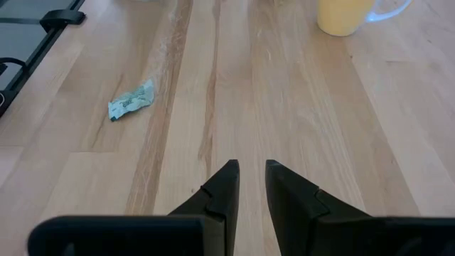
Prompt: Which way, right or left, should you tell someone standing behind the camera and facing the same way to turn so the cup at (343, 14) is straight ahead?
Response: right

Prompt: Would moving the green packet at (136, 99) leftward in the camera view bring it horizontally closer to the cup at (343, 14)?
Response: no

